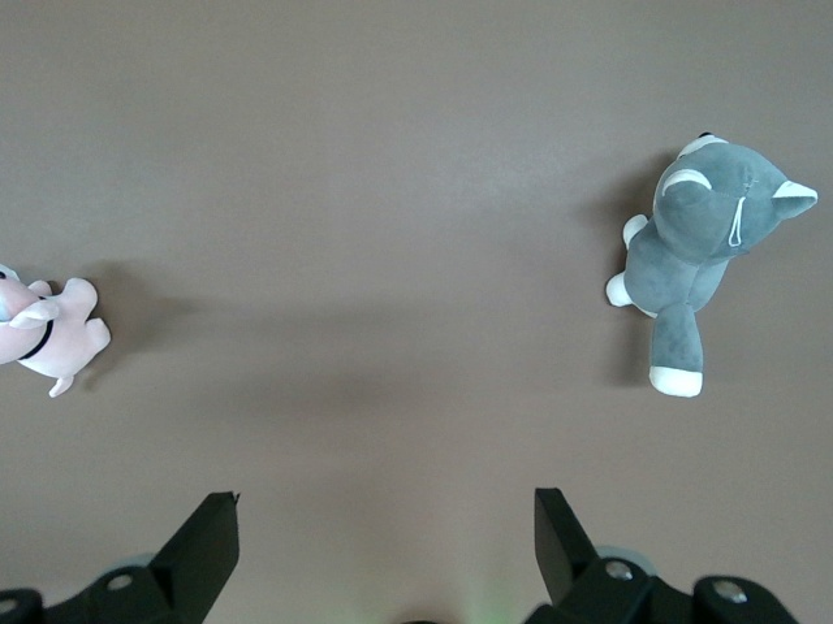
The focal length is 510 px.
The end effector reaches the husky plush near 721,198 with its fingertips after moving 29.0 cm right, 13.1 cm up and 30.8 cm forward.
